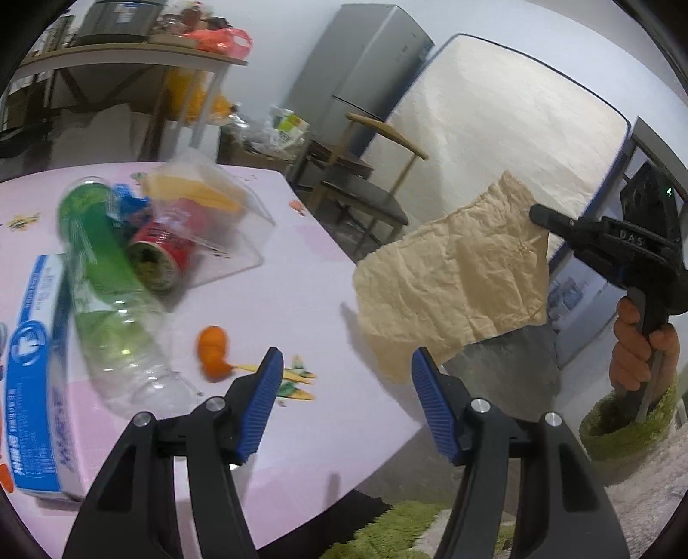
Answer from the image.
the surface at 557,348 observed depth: 230.8 cm
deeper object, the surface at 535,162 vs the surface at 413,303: the surface at 535,162
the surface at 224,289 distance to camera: 26.8 cm
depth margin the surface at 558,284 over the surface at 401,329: 342.8 cm
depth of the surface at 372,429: 22.5 cm
